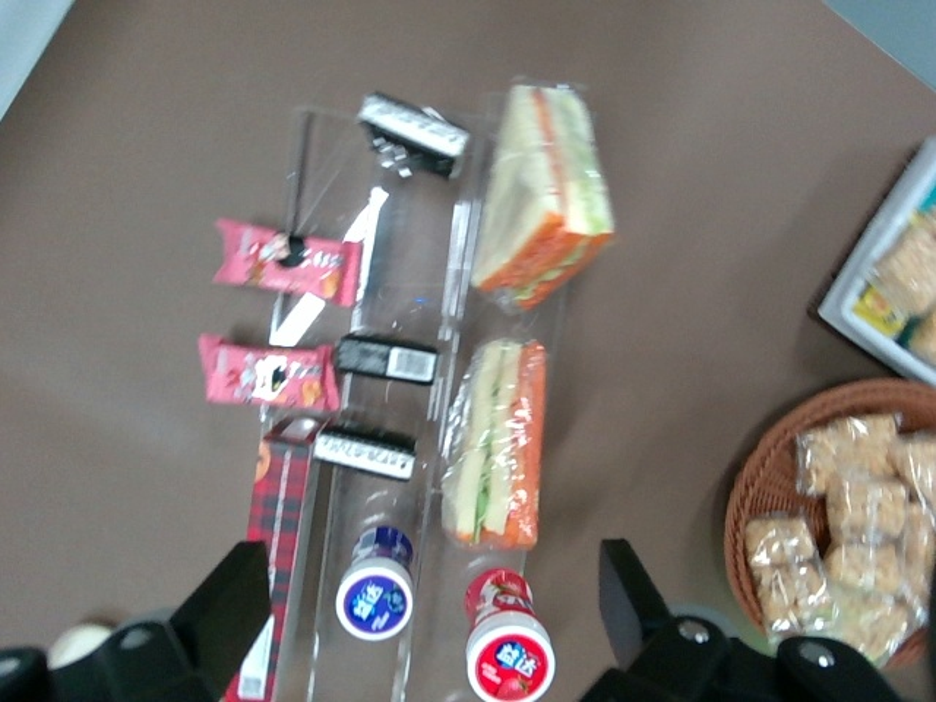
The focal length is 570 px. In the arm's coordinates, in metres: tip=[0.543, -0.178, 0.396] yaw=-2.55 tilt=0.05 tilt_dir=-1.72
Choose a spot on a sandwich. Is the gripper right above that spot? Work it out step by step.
Sandwich: pixel (547, 220)
Spot straight below the gripper: (453, 368)
Offset right in the image ~ 0.054 m
Offset up in the image ~ 0.108 m
Image right, in the arm's axes = (cos(yaw), sin(yaw)) = (cos(-2.55), sin(-2.55)) = (-0.830, -0.558)
Image up, in the arm's axes = (-sin(yaw), cos(yaw)) = (0.558, -0.830)
Move = offset right * image right + offset up * image up = 0.054 * (-0.830, -0.558) + 0.108 * (0.558, -0.830) = (0.015, -0.120) m
New position = tip + move = (0.543, -0.178) + (0.015, -0.120) = (0.558, -0.298) m
Length of the move = sqrt(0.015**2 + (-0.120)**2) = 0.121 m
Lined up (within 0.02 m)? 0.121 >= 0.02, so no
